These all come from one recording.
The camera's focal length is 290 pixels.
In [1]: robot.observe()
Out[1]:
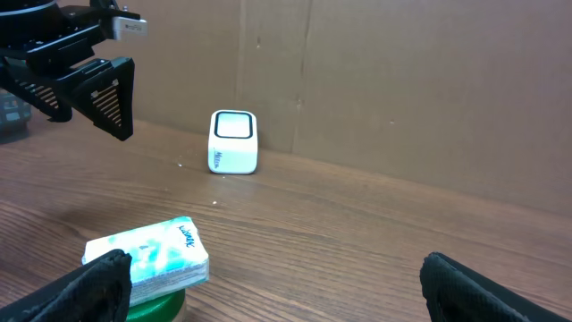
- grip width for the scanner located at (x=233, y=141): 9 cm.
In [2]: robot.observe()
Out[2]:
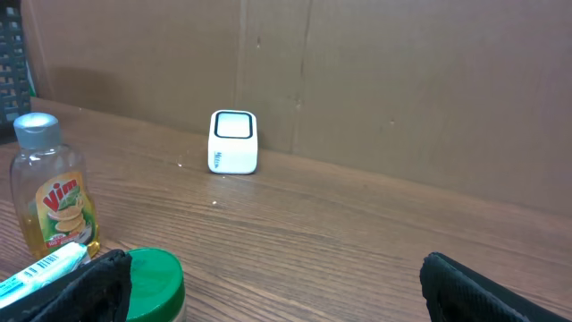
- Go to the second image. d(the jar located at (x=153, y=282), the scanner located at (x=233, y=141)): 35 cm.
